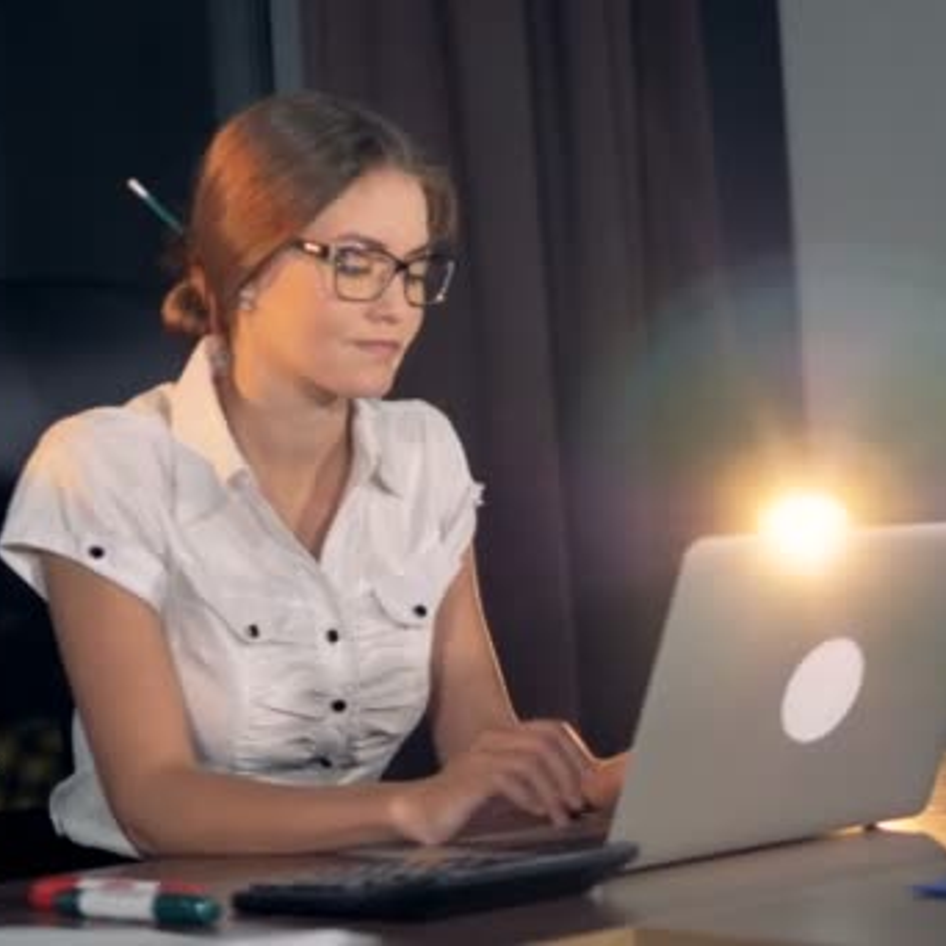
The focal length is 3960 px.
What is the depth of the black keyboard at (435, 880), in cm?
190.3
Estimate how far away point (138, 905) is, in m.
1.937
